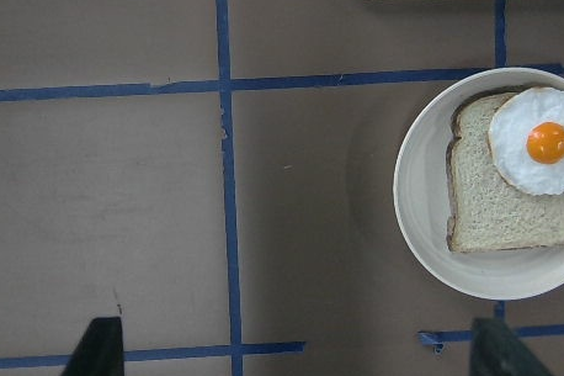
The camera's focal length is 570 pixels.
What's the distance between the gripper's fingertips and the plate at pixel (511, 273)? Round it. Write numbers in words.
sixteen inches
Looking down from my wrist, is the bread at pixel (493, 216) off to my left?
no
Give me the depth of the bread at pixel (493, 216). Round it. Write numbers in words.
nineteen inches
